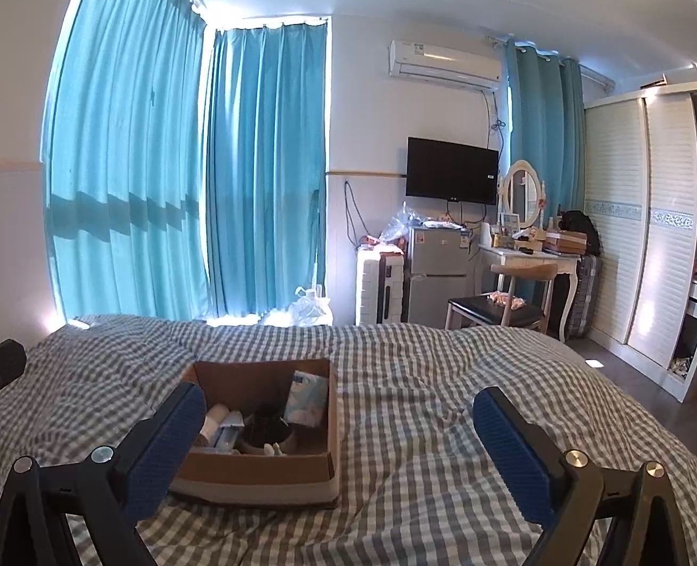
Q: When you look at this photo, can you tell me which of the two, the spot at (444,31) or the spot at (131,416), is positioned farther away from the camera that took it?
[A] the spot at (444,31) [B] the spot at (131,416)
A: [A]
Q: How much farther from the camera is the spot at (552,88) than the spot at (124,328)?
[A] 3.1 ft [B] 4.7 ft [C] 1.3 ft [D] 2.0 ft
A: [B]
Q: Depth estimate for the spot at (476,269), please.
[A] 44.2 ft [B] 13.7 ft [C] 24.6 ft [D] 7.7 ft
A: [D]
Q: Where along the depth axis is the spot at (622,341), counting from the camera?
[A] 10.3 ft [B] 6.3 ft
A: [B]
Q: Is the spot at (306,127) at less than 10 ft from the camera?
[A] No [B] Yes
A: [B]
Q: Can you estimate how far the spot at (622,341) is from the spot at (444,31)?
[A] 9.5 ft [B] 14.1 ft
A: [A]
